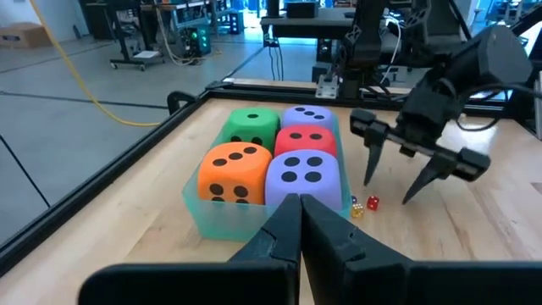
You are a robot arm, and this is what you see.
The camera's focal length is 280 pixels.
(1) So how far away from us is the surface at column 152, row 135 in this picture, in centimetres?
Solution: 52.8 cm
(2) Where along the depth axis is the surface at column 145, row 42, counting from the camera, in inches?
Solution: 176.7 in
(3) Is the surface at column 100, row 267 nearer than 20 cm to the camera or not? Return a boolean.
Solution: false
